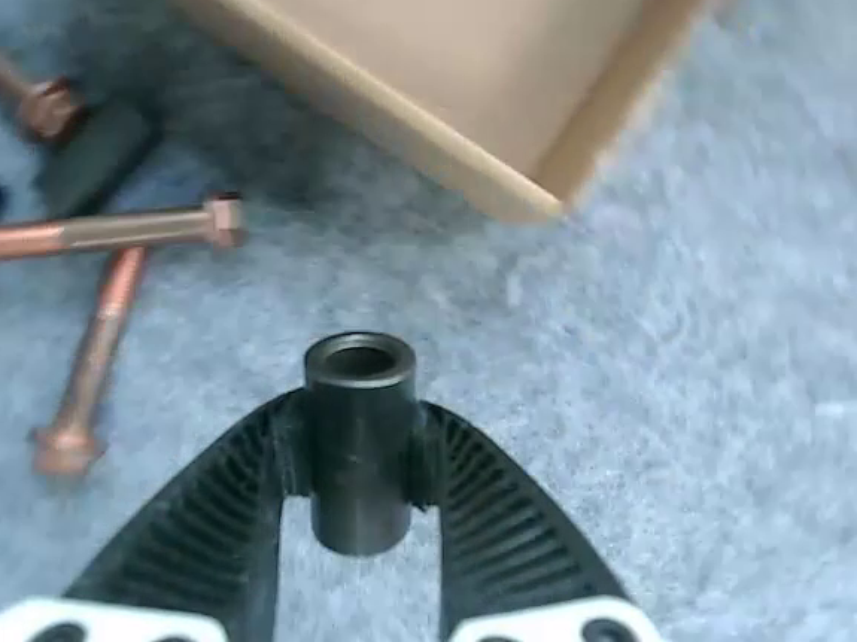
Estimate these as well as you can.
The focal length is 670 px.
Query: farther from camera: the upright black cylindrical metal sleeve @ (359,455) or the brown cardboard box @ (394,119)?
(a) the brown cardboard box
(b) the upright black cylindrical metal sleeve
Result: a
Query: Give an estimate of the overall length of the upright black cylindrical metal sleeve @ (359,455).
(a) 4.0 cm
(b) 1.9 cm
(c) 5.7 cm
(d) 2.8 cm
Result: a
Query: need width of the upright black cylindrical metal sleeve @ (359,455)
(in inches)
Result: 0.7 in
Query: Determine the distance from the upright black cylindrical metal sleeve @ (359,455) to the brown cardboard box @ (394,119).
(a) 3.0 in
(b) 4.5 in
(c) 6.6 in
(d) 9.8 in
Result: a
